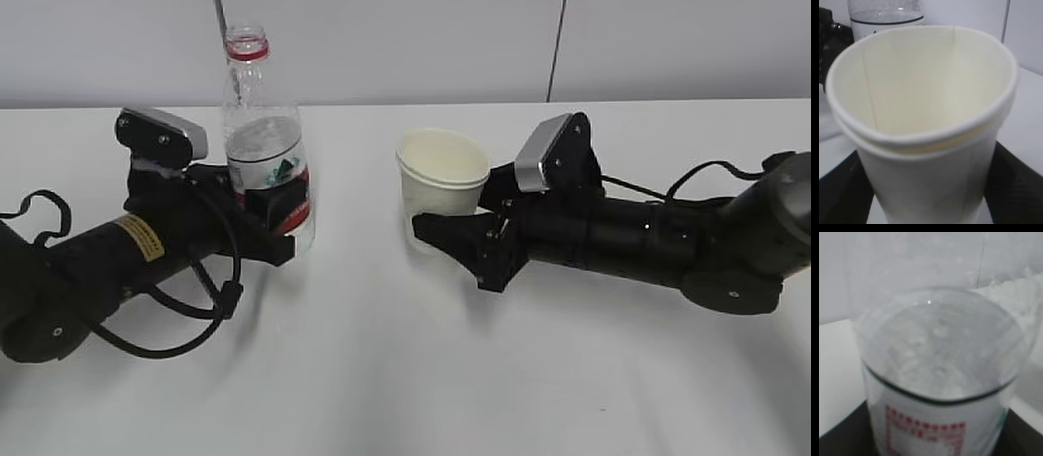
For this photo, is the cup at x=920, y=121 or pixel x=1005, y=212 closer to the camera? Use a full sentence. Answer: Of the cup at x=920, y=121 and pixel x=1005, y=212, the lower depth value goes to pixel x=1005, y=212.
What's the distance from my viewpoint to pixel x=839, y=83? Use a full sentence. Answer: Looking through the camera, pixel x=839, y=83 is about 8.4 cm away.
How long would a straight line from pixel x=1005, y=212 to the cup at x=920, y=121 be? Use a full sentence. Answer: The estimated distance from the cup at x=920, y=121 to pixel x=1005, y=212 is 6.8 cm.
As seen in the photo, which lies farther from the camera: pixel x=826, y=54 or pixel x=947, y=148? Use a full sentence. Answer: In this photo, of pixel x=826, y=54 and pixel x=947, y=148, the more distant one is pixel x=826, y=54.
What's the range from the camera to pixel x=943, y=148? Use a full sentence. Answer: Pixel x=943, y=148 sits 6.4 cm from the camera.
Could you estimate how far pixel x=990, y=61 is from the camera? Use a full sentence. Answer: The z-distance from the camera to pixel x=990, y=61 is 9.6 cm.
